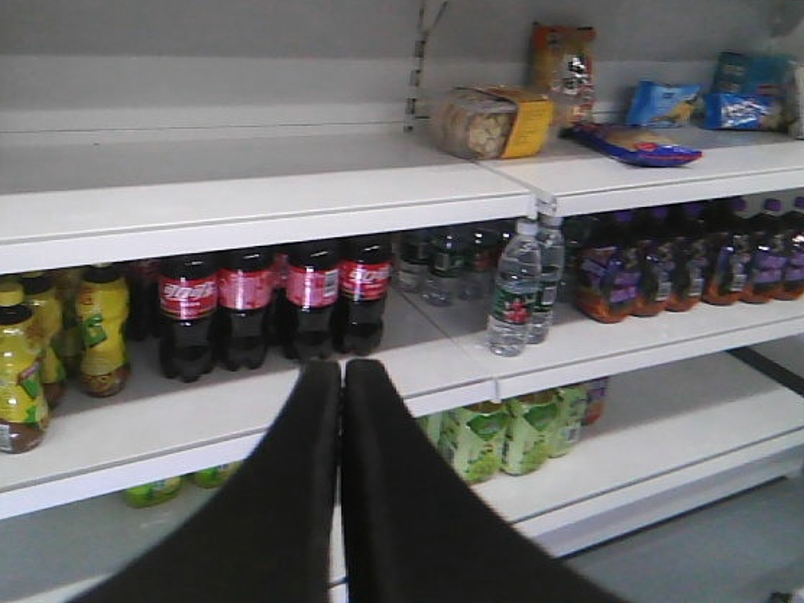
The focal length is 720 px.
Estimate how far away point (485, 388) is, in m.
1.081
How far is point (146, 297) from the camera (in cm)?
101.9
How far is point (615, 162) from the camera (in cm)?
112.7
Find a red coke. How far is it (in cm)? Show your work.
Position in the image: (187, 276)
Opposite edges: (162, 317), (213, 317)
Apparent size = 213 - 162 = 51 px
Physical size ~ 6.7 cm
Distance = focal length * physical size / apparent size = 720 * 6.7 / 51 = 94.6 cm
